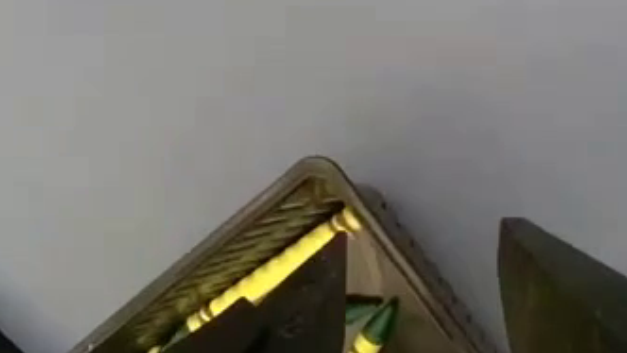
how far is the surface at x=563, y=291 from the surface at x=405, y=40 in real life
About 5.1 inches.
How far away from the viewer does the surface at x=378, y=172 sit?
About 7.9 inches.
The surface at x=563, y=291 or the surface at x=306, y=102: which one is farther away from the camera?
The surface at x=306, y=102.
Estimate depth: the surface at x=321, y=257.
About 3.5 inches.
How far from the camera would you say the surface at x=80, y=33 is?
About 9.2 inches.
